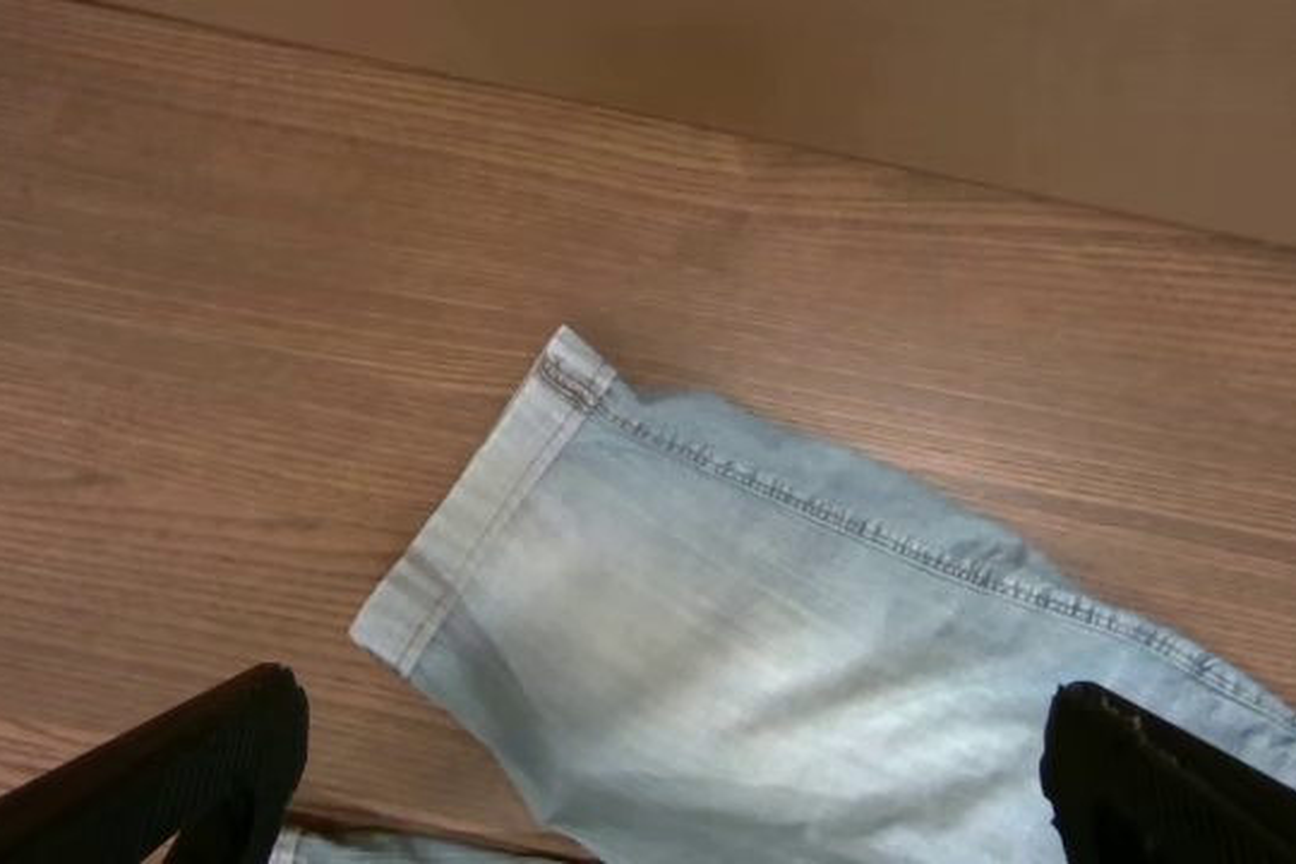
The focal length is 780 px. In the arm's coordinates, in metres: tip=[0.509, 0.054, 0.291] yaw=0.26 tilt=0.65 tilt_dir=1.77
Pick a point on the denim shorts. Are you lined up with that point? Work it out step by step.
Denim shorts: pixel (750, 649)
Spot straight below the gripper: (647, 614)
Gap right in the image: about 0.051 m
Gap up in the image: about -0.016 m
Image right, in the arm's axes = (cos(yaw), sin(yaw)) = (cos(0.26), sin(0.26)) = (0.966, 0.257)
Image up, in the arm's axes = (-sin(yaw), cos(yaw)) = (-0.257, 0.966)
Move = gap right * image right + gap up * image up = 0.051 * (0.966, 0.257) + (-0.016) * (-0.257, 0.966) = (0.053, -0.002) m
New position = tip + move = (0.509, 0.054) + (0.053, -0.002) = (0.562, 0.052) m
Distance to move = sqrt(0.053^2 + (-0.002)^2) = 0.053 m
Lined up (within 0.02 m)? 0.053 >= 0.02, so no
